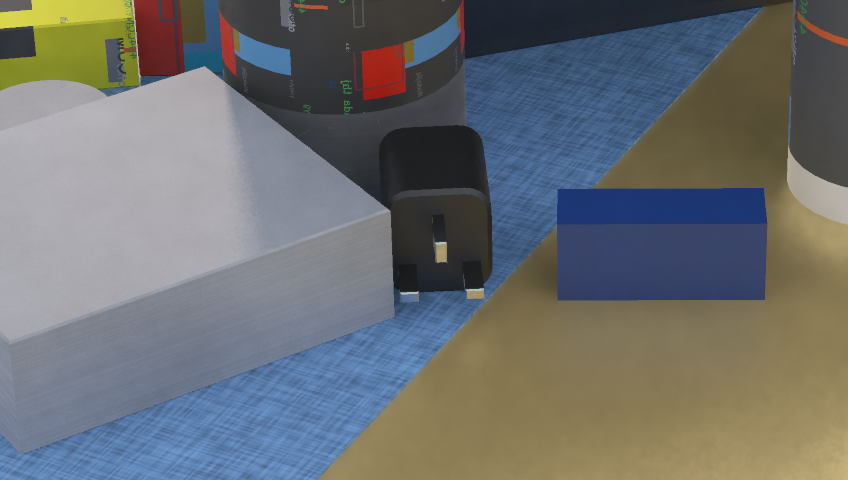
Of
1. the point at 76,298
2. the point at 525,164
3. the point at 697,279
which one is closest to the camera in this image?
the point at 76,298

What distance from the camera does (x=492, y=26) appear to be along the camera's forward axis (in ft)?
4.06

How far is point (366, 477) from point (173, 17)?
0.28 metres

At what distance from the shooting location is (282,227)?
1059mm

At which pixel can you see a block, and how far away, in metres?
(661, 244), 1.086 metres

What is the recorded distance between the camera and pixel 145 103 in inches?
44.66

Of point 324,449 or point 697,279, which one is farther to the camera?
point 697,279

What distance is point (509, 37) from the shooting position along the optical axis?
1.25m

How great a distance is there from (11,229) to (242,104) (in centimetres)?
10.9

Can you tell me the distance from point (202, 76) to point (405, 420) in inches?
6.96

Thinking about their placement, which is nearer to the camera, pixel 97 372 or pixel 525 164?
pixel 97 372

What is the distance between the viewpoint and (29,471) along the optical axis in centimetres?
101.9

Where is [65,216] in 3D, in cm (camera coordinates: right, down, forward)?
(-11.9, -0.8, 106.9)

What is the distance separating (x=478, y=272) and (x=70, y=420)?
0.497 ft

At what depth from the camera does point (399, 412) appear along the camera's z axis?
104.4cm

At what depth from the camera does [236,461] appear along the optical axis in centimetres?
102.1

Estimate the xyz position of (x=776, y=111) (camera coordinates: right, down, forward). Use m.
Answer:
(0.132, -0.048, 1.208)

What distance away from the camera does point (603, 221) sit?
3.557ft
